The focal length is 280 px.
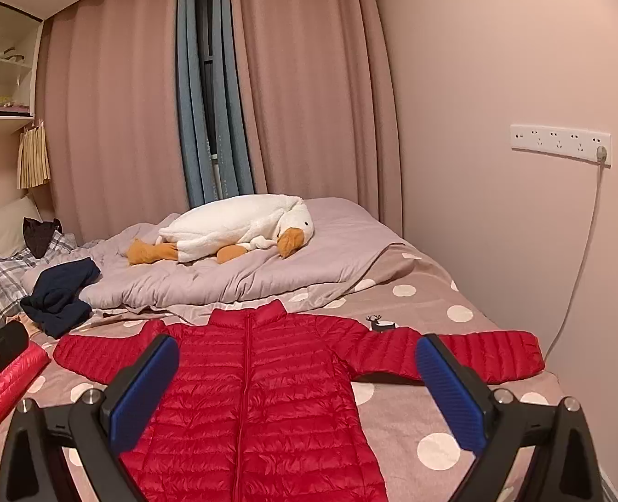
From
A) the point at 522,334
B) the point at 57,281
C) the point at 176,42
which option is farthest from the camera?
the point at 176,42

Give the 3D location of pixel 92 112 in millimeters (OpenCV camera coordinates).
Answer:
(-1326, -871, 1210)

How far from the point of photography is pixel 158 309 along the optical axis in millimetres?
744

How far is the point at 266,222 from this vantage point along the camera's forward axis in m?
1.009

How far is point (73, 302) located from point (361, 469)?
39.29 inches

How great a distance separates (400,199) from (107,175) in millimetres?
1839

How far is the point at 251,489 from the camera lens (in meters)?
0.256

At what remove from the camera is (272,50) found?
4.257 ft

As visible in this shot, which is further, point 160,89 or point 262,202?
point 160,89

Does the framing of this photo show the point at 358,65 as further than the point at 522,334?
Yes

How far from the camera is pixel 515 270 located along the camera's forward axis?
0.853 metres

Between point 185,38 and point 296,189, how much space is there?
1157mm

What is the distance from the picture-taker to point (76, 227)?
4.564 feet

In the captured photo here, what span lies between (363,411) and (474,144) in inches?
42.35

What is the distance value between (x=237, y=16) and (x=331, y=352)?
1730mm

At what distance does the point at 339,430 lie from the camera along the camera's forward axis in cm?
36.1

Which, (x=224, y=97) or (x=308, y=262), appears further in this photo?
(x=224, y=97)

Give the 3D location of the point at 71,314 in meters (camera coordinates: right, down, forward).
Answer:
(-0.788, 0.207, 0.678)

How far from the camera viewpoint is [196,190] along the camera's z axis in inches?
58.30

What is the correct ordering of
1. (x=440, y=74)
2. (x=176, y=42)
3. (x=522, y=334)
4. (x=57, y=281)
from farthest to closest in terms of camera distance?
(x=176, y=42) → (x=440, y=74) → (x=57, y=281) → (x=522, y=334)

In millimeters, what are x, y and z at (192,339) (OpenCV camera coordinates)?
(-256, 197, 569)

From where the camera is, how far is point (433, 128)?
122.9 cm

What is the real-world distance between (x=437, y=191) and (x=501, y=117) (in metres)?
0.588
